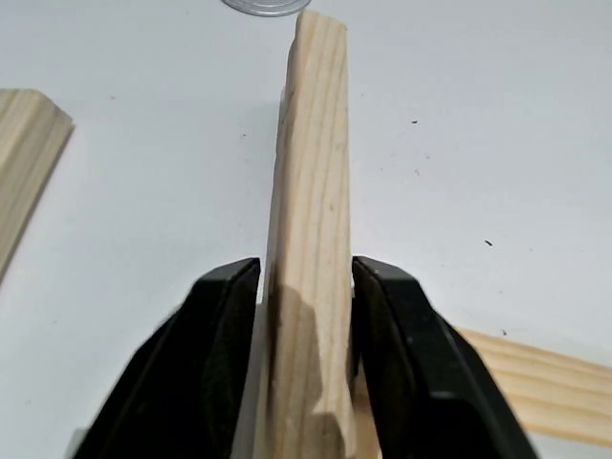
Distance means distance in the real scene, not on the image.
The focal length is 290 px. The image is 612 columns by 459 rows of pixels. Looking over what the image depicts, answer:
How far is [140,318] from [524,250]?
0.154 metres

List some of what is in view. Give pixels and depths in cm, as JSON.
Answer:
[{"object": "pale wooden slat", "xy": [315, 143], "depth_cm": 10.2}]

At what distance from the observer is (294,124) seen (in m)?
0.104

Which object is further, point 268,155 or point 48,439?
point 268,155

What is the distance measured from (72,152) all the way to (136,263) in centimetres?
5.8

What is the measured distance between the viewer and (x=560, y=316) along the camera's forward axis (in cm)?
11.5

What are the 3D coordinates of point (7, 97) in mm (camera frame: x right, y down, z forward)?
(-109, -55, 103)

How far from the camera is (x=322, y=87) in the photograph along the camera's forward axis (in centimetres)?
11.1

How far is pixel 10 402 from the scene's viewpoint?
0.085 metres

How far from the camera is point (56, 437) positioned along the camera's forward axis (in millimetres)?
83

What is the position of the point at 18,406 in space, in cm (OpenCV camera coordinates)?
(-8.6, 4.8, 8.4)

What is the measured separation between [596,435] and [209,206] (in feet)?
0.524

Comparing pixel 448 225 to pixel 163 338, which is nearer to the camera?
pixel 163 338

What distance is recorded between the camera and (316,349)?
7.4 centimetres

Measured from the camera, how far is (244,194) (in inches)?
4.76

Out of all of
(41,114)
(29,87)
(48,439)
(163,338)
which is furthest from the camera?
(29,87)

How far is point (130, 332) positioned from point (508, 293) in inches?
5.54

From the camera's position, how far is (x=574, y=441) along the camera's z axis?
9.8 centimetres
